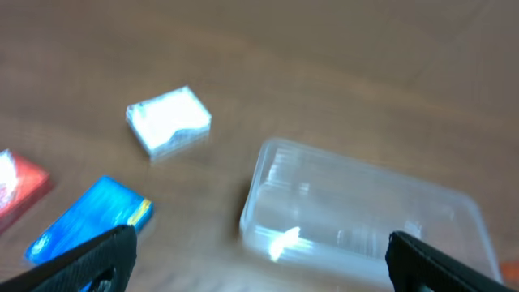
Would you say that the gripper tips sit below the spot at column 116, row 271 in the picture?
No.
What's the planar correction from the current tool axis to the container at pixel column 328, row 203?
113 mm to the right and 203 mm down.
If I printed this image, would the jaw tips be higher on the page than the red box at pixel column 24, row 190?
No.
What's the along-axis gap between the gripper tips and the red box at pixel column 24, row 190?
188 mm.
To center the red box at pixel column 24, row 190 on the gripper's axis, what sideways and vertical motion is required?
284 mm to the left and 113 mm down.
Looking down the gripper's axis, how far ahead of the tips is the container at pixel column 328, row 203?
277 mm.
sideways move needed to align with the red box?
284 mm to the left.
